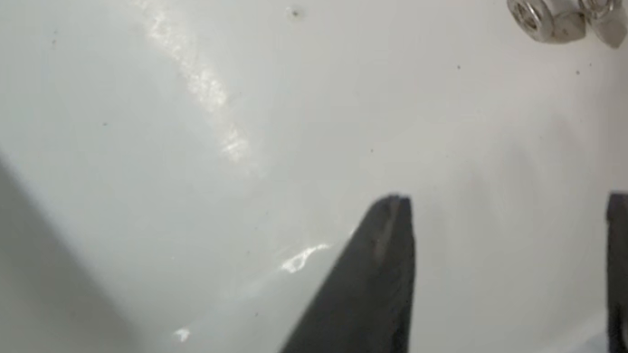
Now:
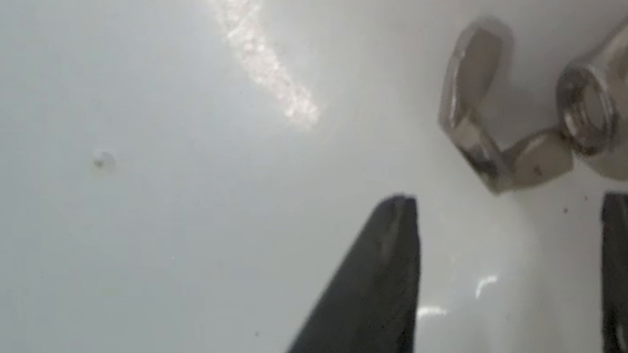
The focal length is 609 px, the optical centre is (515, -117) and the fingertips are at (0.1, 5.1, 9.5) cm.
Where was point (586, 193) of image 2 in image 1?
[592, 60]
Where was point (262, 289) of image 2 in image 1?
[387, 105]
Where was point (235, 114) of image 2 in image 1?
out of view
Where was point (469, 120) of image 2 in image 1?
out of view
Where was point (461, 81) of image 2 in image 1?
out of view
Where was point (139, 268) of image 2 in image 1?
[312, 85]
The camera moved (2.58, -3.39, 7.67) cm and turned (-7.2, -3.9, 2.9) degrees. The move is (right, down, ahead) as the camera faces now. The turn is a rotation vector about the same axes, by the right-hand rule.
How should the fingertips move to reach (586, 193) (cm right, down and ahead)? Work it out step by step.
Match in image 1: (592, 60)
Lens distortion: small
Without the rotation = (592, 60) rotated by (7.2, 3.9, -2.9) degrees = (639, -24)
Shift in y = -24 - 193 = -217 px
Pixels from centre = -24 - (-117) = 93 px
Depth = (focal length × move down - pixels from centre × move ahead) / shift = (609 × (-3.39) - 93 × 7.67) / (-217) = (-2064.51 - 713.31) / (-217) = -2777.82 / (-217) = 12.8 cm
Right of the camera ≈ 1.5 cm
Down from the camera ≈ 6.1 cm
Offset = (right, down, depth) - fingertips = (1.5, 6.1, 12.8) - (0.1, 5.1, 9.5) = (1.4, 1.0, 3.3) cm
Between the fingers? no
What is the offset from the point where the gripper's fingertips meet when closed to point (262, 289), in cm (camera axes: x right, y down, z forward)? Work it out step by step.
Match in image 1: (387, 105)
Lens distortion: small
Without the rotation = (387, 105) rotated by (7.2, 3.9, -2.9) degrees = (443, 25)
Shift in y = 25 - 289 = -264 px
Pixels from centre = 25 - (-117) = 142 px
Depth = (focal length × move down - pixels from centre × move ahead) / shift = (609 × (-3.39) - 142 × 7.67) / (-264) = (-2064.51 - 1089.14) / (-264) = -3153.65 / (-264) = 11.9 cm
Right of the camera ≈ -4.9 cm
Down from the camera ≈ 7.4 cm
Offset = (right, down, depth) - fingertips = (-4.9, 7.4, 11.9) - (0.1, 5.1, 9.5) = (-5.0, 2.3, 2.4) cm
Between the fingers? no
